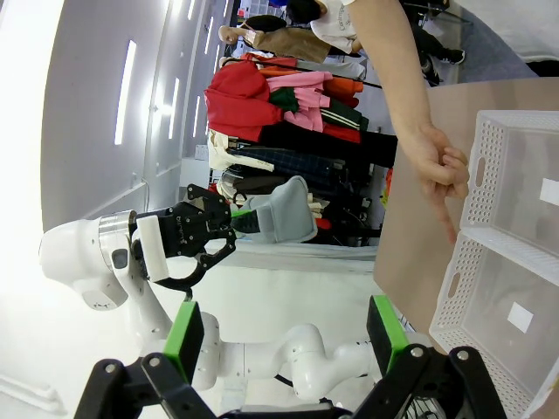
Report the depth value at the spot at pixel (346, 108).
around 172cm

Report the depth value at the spot at pixel (238, 266).
around 187cm

Report the depth value at the spot at pixel (388, 260).
around 88cm

Report the depth value at the spot at pixel (109, 125).
around 241cm

Report the depth value at the spot at pixel (423, 51).
around 152cm

